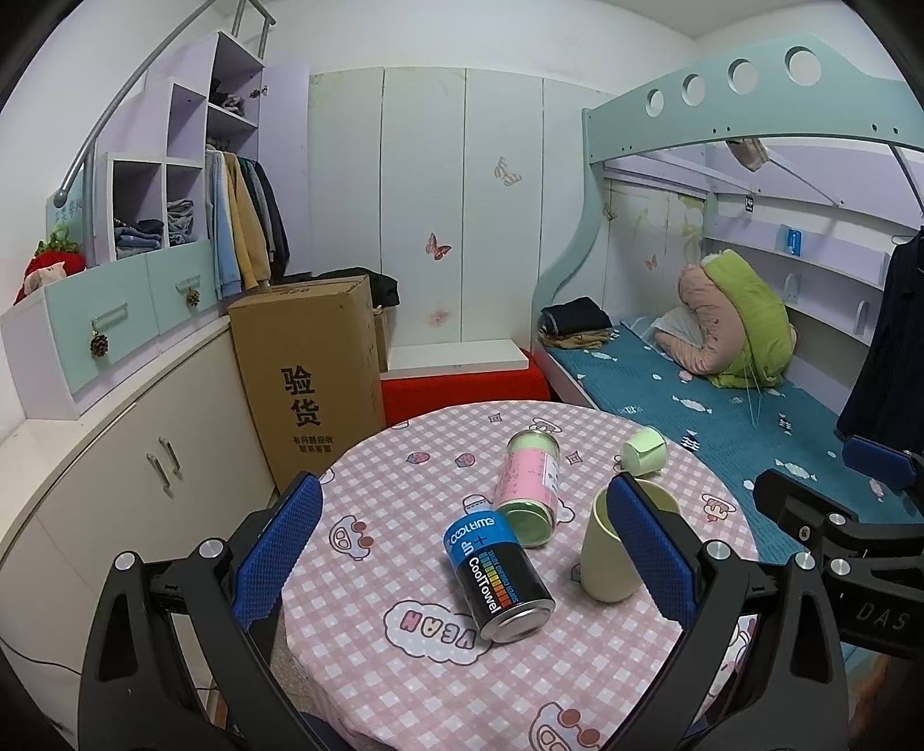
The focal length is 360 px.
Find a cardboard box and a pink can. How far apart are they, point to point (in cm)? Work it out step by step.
Cardboard box: pixel (312, 370), depth ~ 108.6 cm
Pink can: pixel (529, 487), depth ~ 34.4 cm
Difference across the image ~ 56.6 cm
Depth difference = 108.6 - 34.4 = 74.2 cm
Distance = sqrt(difference across the image**2 + depth difference**2) = sqrt(56.6**2 + 74.2**2) = 93.3 cm
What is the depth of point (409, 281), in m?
1.733
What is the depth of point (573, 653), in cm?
22.8
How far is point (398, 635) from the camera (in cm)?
25.2
